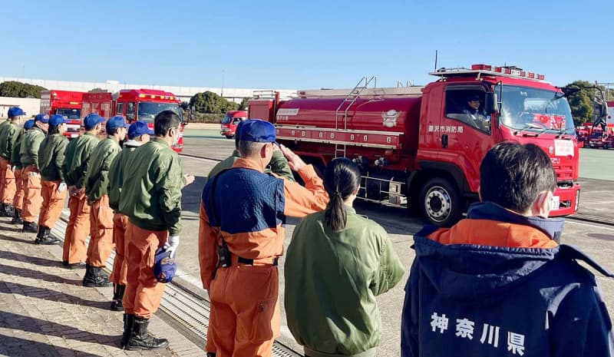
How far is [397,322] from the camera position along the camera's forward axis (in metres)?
5.43

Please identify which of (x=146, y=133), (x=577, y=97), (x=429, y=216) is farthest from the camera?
(x=577, y=97)

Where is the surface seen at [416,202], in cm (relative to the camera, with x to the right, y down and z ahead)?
(223, 49, 1098)

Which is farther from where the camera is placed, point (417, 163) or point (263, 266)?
point (417, 163)

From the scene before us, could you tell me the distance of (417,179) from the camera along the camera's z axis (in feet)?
35.6

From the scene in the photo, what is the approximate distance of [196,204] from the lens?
470 inches

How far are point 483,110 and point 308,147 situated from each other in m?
5.24

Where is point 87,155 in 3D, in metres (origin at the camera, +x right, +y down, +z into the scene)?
(-2.69, -0.28, 6.59)

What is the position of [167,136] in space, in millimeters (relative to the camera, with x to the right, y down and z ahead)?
(-1172, -355, 4527)

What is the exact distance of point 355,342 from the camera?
2.68 metres

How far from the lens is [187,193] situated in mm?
13562

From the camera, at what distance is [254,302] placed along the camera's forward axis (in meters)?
3.04

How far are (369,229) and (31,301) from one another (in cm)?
422

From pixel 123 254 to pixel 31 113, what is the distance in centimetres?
6446

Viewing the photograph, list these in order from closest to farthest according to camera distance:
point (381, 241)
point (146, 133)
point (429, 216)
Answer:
1. point (381, 241)
2. point (146, 133)
3. point (429, 216)

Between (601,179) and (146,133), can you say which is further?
(601,179)

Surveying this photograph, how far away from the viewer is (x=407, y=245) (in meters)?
8.65

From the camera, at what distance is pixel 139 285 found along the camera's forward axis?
4449mm

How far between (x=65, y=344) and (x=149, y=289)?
0.84 meters

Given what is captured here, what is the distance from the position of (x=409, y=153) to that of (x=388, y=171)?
0.67 meters

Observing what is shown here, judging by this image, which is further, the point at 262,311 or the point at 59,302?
the point at 59,302

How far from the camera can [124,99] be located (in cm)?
2122

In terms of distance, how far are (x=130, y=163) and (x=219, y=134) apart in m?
46.2
